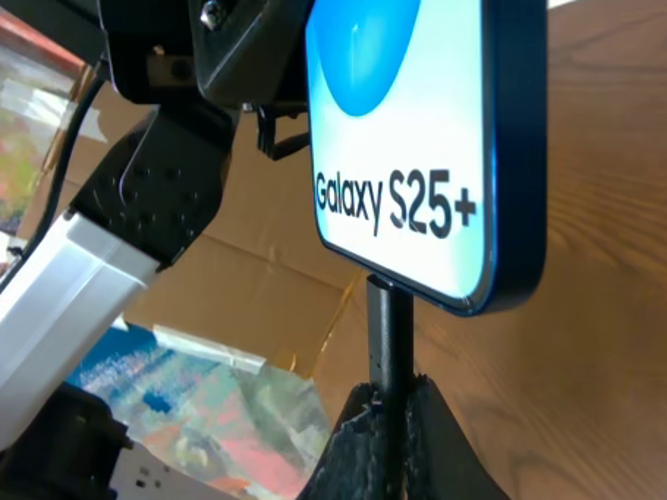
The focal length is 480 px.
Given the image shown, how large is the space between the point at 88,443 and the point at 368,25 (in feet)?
1.265

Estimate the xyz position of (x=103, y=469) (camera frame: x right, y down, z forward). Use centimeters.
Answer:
(-16.9, 16.3, 37.0)

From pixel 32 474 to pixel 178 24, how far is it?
1.027ft

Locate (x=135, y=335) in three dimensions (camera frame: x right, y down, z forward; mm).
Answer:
(-392, 170, 996)

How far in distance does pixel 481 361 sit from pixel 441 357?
0.274 feet

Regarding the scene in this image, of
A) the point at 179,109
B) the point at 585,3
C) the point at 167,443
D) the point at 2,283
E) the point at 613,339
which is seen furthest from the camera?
the point at 167,443

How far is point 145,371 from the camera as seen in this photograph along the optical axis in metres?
1.016

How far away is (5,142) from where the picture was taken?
36.01 inches

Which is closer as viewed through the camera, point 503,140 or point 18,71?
point 503,140

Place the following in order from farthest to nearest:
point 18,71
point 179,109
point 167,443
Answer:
point 167,443 > point 18,71 > point 179,109

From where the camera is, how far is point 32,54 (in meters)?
0.891

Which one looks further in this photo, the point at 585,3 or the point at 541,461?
the point at 585,3

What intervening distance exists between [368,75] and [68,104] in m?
0.986

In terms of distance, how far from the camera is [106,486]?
36.8 centimetres

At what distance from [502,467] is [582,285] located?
0.657ft

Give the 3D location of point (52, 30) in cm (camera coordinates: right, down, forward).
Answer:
(-11.9, -9.4, 21.2)

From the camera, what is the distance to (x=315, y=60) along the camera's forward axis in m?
0.100

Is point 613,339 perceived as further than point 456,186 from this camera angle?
Yes

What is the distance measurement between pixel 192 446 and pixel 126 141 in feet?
3.201

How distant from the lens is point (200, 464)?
1.073 m

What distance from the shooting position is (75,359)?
28.3 centimetres

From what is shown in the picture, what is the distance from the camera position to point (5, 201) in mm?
934

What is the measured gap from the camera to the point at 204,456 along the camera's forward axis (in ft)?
3.520
